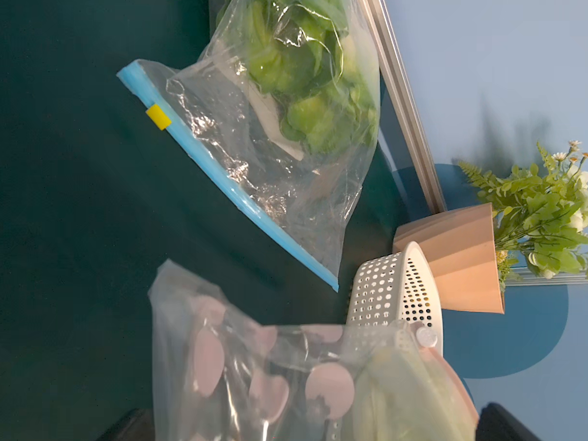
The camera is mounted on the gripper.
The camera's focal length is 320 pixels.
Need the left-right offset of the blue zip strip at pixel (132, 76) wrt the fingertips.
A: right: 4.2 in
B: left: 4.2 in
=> B: left: 4.2 in
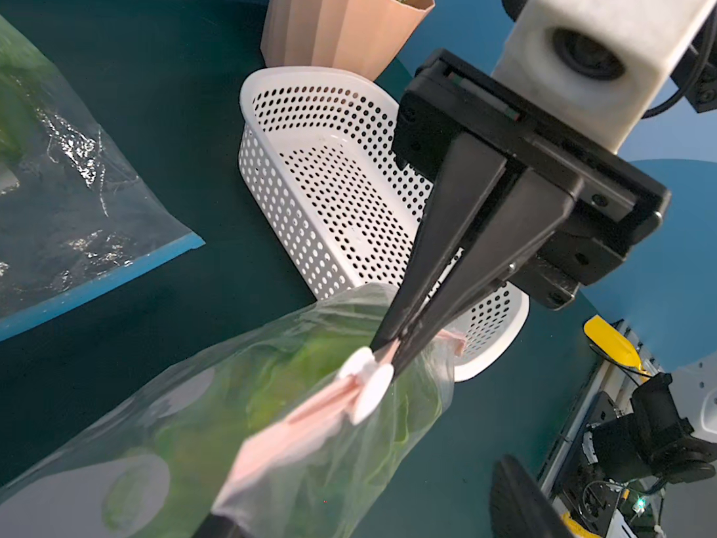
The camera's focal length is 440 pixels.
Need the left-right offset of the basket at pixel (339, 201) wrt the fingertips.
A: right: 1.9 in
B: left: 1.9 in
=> B: left: 1.9 in
